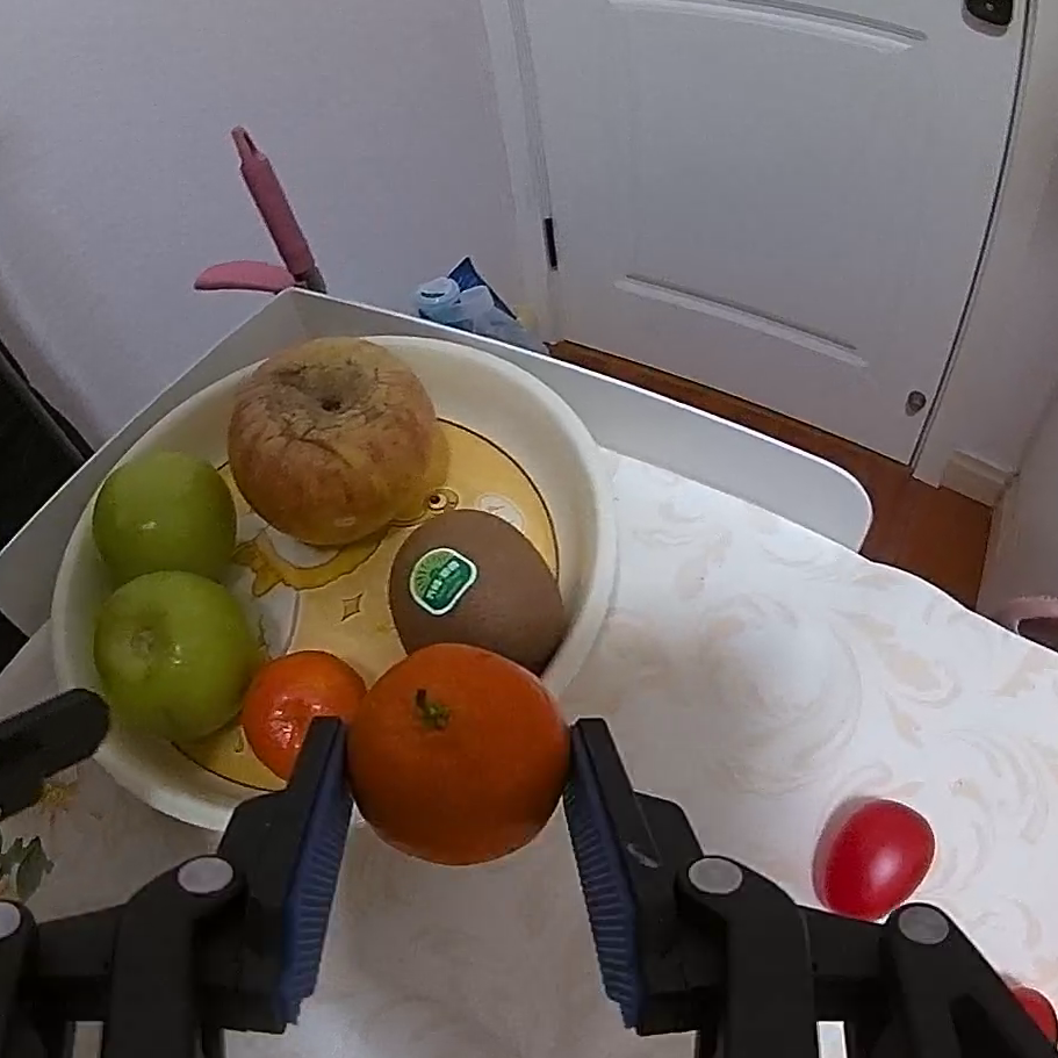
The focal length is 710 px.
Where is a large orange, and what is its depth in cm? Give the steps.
Pixel: (459, 739)
Endpoints: (359, 707), (555, 805)
Apparent size = √((555 - 359)² + (805 - 707)²) = 219 px
True size ≈ 3.4 cm
Distance = focal length · true size / apparent size = 710 · 3.4 / 219 = 11.0 cm
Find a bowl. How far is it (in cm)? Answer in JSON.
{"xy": [523, 461], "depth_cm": 26.3}
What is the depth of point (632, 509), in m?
0.253
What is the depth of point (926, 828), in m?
0.151
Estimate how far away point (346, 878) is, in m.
0.196
